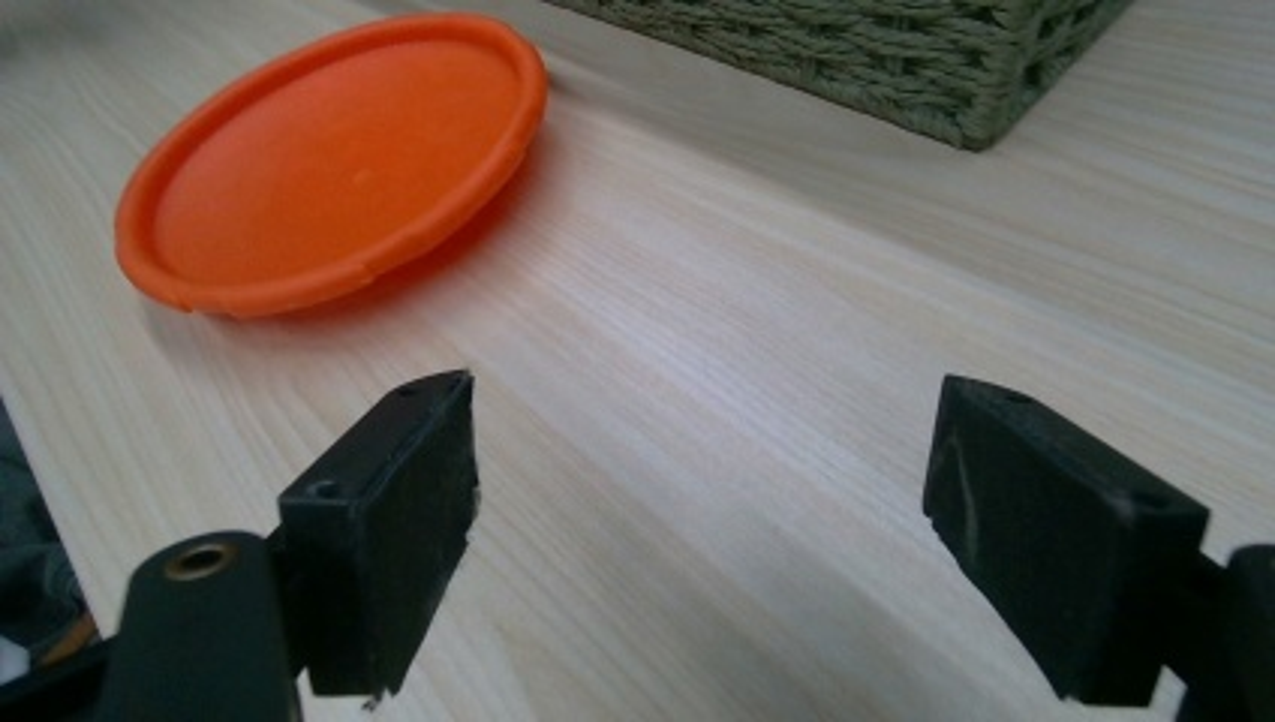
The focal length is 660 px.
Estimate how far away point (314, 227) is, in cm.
21.7
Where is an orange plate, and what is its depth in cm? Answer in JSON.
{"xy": [329, 166], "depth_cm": 23.5}
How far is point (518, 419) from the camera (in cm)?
16.7
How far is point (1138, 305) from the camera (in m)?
0.15
